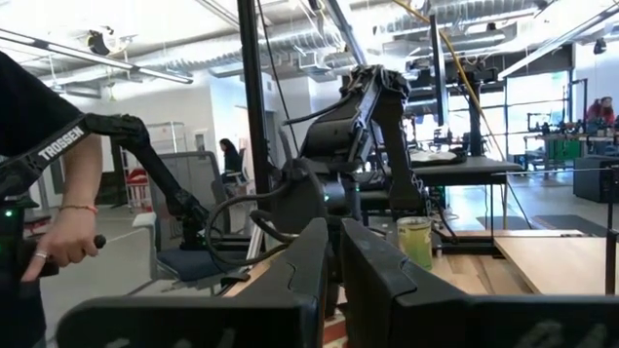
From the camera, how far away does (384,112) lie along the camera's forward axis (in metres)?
0.613

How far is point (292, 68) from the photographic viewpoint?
4.285m

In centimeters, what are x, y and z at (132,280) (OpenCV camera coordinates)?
(-154.5, 92.5, 272.3)

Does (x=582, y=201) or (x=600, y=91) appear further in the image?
(x=600, y=91)

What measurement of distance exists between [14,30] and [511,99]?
19.321ft

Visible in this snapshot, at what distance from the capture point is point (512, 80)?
4387 mm

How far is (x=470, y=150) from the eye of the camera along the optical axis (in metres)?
1.435

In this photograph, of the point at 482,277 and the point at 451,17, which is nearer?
the point at 482,277

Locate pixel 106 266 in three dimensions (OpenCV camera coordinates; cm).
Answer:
(-200.4, 91.5, 308.5)

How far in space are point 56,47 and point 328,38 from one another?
3.002 m

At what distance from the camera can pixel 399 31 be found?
4.048 metres

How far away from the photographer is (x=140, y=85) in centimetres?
403.9

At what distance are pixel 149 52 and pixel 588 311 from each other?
4.735 metres

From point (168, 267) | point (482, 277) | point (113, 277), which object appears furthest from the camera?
point (113, 277)

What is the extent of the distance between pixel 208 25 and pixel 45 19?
1.611 metres

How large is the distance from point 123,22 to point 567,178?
5926mm

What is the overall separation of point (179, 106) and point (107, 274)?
82.89 inches

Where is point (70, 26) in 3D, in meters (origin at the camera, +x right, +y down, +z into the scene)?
(-2.585, -1.594, 3.388)

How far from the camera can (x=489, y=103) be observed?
14.589 ft

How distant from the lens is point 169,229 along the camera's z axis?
164.5 centimetres

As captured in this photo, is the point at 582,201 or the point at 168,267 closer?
the point at 168,267

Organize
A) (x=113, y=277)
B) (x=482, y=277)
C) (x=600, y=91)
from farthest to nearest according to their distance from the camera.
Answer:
(x=600, y=91)
(x=113, y=277)
(x=482, y=277)

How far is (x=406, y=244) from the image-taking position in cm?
63.9
